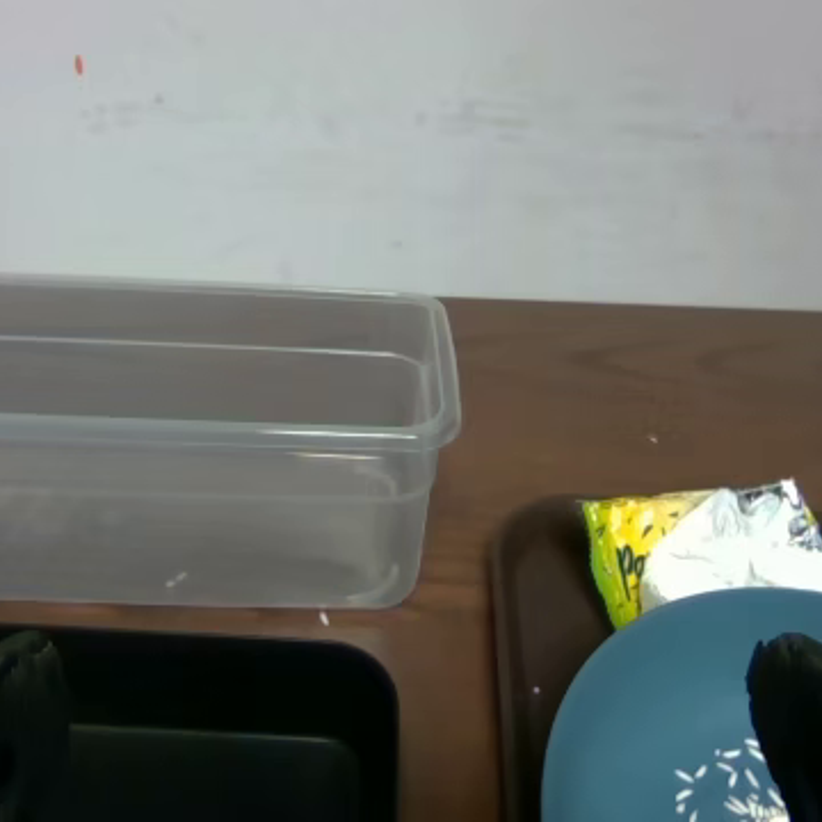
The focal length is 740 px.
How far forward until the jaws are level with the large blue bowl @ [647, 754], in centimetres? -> 10 cm
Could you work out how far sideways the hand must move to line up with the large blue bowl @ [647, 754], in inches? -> Right: 3 in
